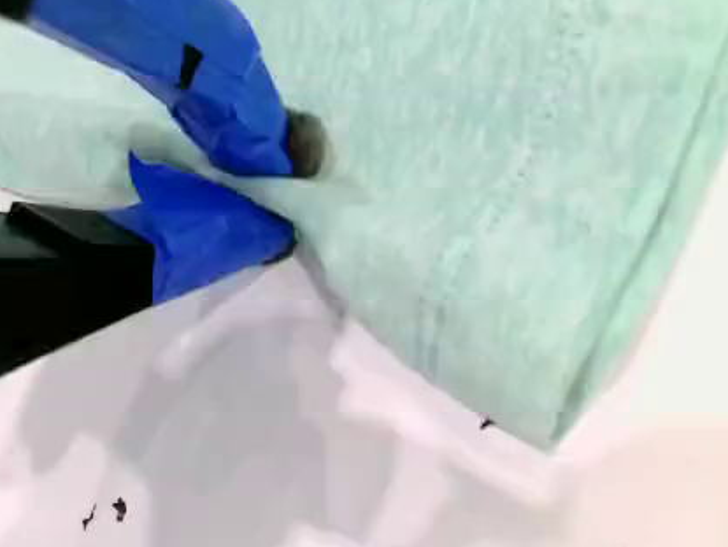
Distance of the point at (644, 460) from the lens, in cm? Approximately 11.0 centimetres.
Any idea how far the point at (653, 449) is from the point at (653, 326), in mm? roughly 19 millimetres
